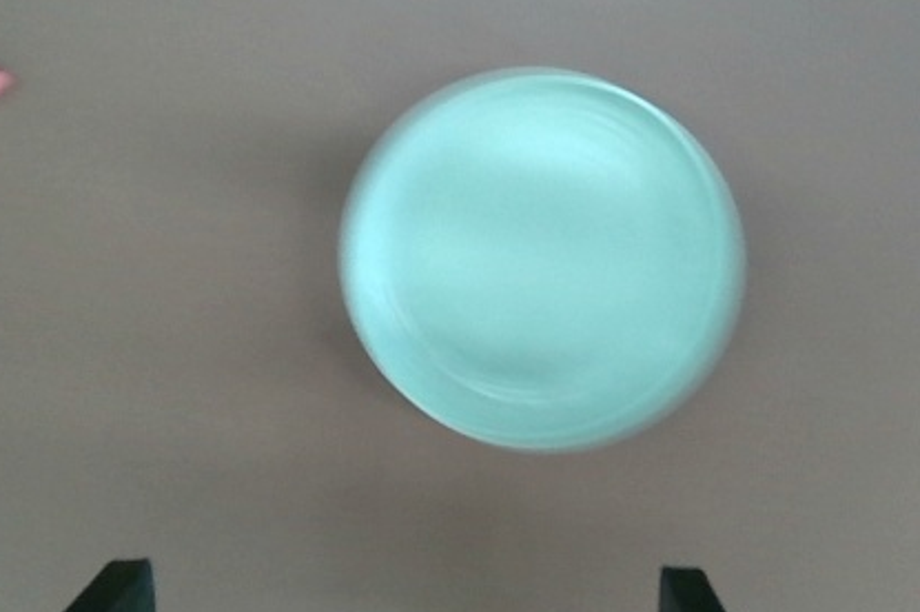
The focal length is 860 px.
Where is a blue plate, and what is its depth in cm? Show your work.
Location: (542, 267)
Endpoints: (406, 394), (677, 123)
Size in pixels = √((677 - 406)² + (394 - 123)²) = 383 px
Actual size ≈ 19.9 cm
Distance = focal length × actual size / size in pixels = 860 × 19.9 / 383 = 44.7 cm
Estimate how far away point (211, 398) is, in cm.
49.2
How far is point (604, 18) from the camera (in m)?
0.43
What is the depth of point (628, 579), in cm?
51.4
